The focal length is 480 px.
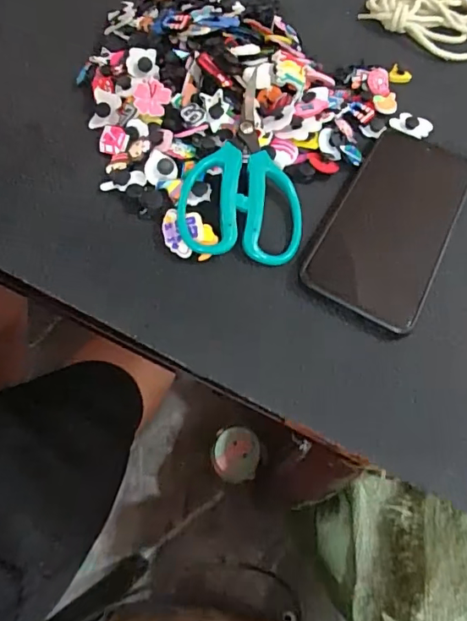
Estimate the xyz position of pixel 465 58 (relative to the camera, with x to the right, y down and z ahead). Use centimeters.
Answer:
(22.8, -24.9, 42.3)

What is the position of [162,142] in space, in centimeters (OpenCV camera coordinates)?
(-5.2, -12.7, 33.7)

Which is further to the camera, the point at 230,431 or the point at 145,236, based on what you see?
the point at 230,431

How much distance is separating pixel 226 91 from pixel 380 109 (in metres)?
0.132

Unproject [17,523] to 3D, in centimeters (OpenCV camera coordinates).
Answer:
(-19.6, 18.4, 49.2)

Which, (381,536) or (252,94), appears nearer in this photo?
(252,94)

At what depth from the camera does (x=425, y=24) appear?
43.7 cm

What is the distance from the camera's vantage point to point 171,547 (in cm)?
96.1

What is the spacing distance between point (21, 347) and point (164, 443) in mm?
412

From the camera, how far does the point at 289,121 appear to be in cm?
34.0

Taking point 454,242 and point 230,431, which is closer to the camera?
point 454,242

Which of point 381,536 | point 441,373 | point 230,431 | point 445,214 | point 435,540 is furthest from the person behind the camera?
point 230,431

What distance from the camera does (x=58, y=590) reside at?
1.631 ft

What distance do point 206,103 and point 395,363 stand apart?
0.764ft

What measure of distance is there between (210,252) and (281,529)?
0.763 metres

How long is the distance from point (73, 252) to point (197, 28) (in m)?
0.220

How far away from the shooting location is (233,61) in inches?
13.69

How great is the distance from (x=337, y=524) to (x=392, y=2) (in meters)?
0.584

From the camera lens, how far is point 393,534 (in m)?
0.565

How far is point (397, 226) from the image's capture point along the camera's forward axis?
0.358 m

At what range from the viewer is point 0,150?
35.1 centimetres

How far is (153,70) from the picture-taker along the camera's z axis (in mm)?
364

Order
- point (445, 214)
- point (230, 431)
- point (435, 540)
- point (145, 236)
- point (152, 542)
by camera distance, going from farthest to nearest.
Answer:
point (152, 542), point (230, 431), point (435, 540), point (445, 214), point (145, 236)
